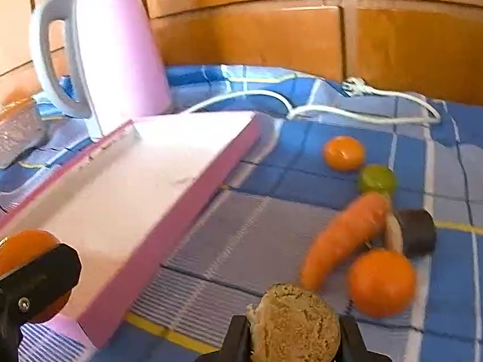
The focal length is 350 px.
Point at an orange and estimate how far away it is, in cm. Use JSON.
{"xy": [382, 277], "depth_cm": 18.0}
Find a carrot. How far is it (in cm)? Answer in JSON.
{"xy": [357, 224], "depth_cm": 23.1}
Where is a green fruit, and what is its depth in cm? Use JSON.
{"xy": [379, 178], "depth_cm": 27.4}
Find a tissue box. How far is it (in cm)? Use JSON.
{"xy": [25, 124], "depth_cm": 47.6}
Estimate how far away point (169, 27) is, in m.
0.546
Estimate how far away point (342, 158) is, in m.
0.319
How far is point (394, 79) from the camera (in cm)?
49.8
